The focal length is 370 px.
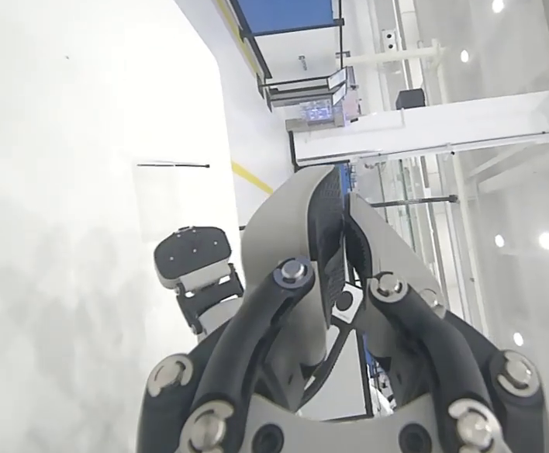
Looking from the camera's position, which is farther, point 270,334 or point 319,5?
point 319,5

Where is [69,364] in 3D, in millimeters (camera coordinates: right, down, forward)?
(-148, 99, 300)

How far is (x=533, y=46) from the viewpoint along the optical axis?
265.4 cm

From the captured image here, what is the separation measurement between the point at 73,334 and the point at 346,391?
105.0 centimetres

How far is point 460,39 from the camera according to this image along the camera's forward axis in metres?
3.69

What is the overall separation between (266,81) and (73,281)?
3628 millimetres

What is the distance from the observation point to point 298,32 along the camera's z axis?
9.495ft

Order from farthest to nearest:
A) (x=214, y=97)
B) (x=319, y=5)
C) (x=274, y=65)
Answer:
(x=274, y=65) > (x=319, y=5) > (x=214, y=97)

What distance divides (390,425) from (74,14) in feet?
1.36

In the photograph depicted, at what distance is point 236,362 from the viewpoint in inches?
3.00

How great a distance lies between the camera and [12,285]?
263 mm

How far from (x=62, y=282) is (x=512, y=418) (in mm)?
314

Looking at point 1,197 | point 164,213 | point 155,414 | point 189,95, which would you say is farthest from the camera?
point 189,95

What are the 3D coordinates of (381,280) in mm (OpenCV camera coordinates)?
(27, 14, 88)

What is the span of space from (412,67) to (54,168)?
189.04 inches

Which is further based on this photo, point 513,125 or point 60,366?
point 513,125

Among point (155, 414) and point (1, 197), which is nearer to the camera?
point (155, 414)

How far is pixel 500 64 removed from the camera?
10.219ft

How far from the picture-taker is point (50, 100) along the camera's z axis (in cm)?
30.9

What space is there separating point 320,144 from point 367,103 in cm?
103.5

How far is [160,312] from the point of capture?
1.425 ft

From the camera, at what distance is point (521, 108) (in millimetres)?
2627

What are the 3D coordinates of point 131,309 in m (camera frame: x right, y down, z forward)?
(-0.136, 0.079, 0.383)
